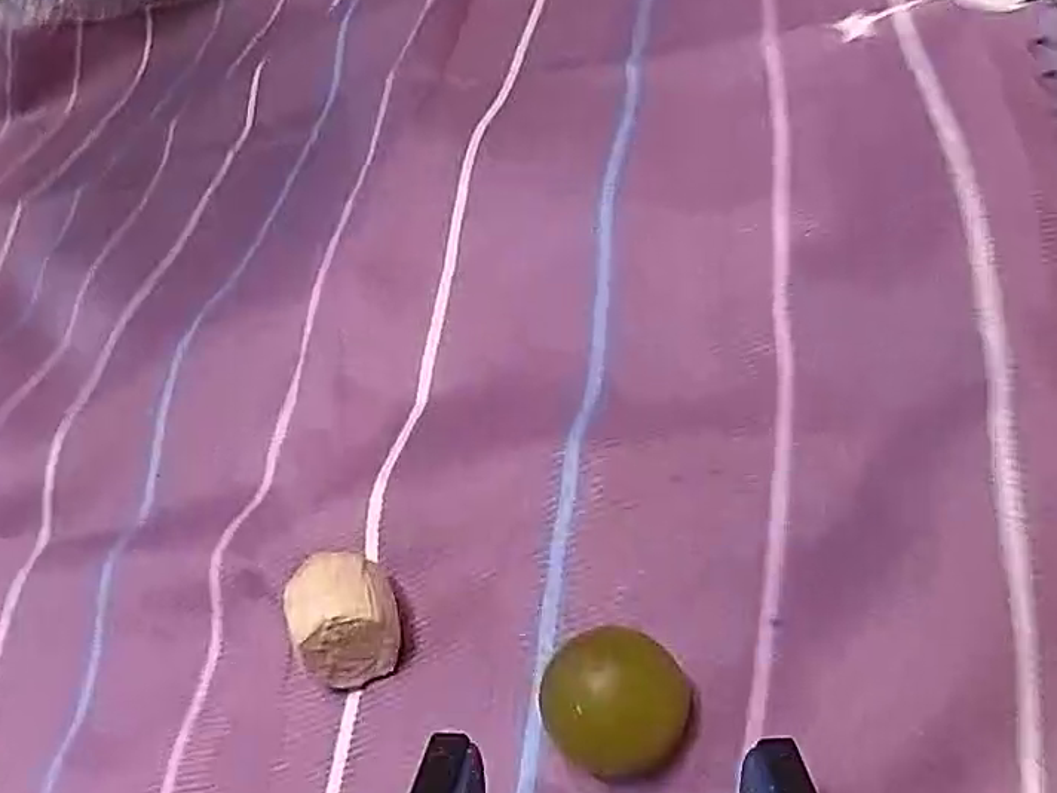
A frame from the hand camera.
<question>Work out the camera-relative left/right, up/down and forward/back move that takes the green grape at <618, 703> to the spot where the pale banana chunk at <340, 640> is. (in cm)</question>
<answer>5.4 cm to the left; 0.6 cm up; 2.7 cm forward</answer>
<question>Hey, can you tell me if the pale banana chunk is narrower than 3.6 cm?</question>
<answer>yes</answer>
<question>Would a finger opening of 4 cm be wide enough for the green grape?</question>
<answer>yes</answer>
